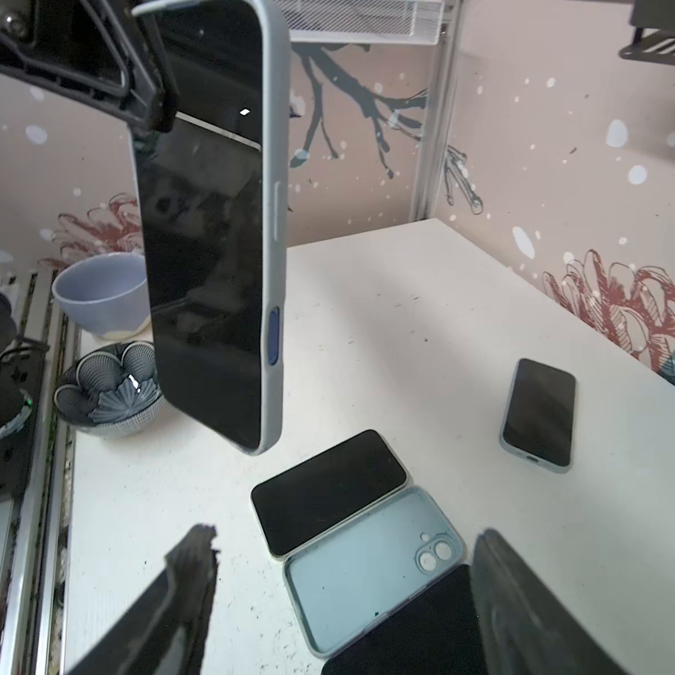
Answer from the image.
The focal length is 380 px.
Across the image, toward the pale grey phone case at (356, 572), which way does the patterned bowl at (109, 401) need to go? Left or right?
(a) left
(b) right

(b) right

Tell me if the patterned bowl at (109, 401) is up or down from the pale grey phone case at (356, 572) in this photo.
(a) up
(b) down

(a) up

